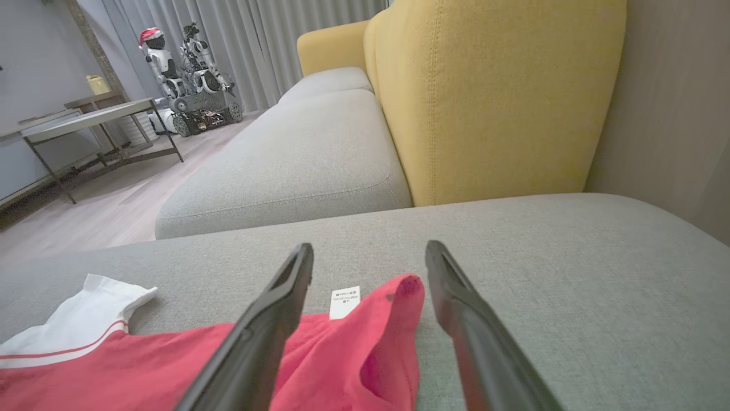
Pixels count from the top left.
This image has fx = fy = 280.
Prompt: i need the depth for pixel column 611, row 245
Use inches. Leave out the unit.
Response: 10.7

Prompt: Judge whether pixel column 370, row 103 lies more than 87 inches away from the camera.
Response: no

Prompt: Which is nearer to the camera, would you say: pixel column 516, row 59 or pixel column 180, row 91?
Response: pixel column 516, row 59

